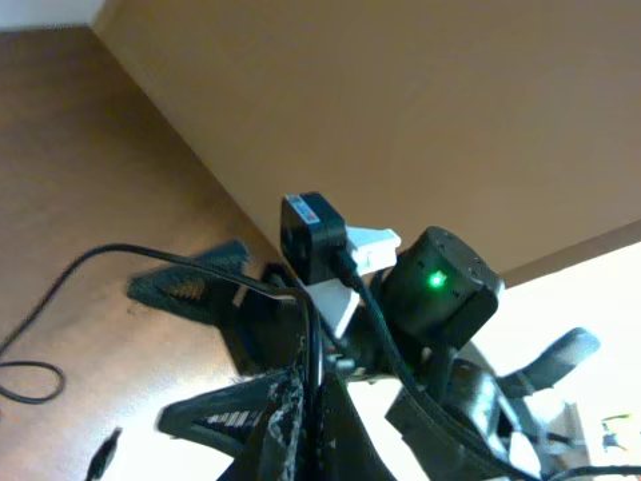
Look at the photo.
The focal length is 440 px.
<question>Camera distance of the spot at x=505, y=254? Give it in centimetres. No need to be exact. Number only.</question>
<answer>75</answer>
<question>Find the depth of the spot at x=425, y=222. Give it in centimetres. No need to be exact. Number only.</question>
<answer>78</answer>
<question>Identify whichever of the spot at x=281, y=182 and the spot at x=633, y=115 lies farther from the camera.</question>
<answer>spot at x=281, y=182</answer>
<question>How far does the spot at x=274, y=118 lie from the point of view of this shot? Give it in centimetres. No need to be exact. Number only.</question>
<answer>79</answer>
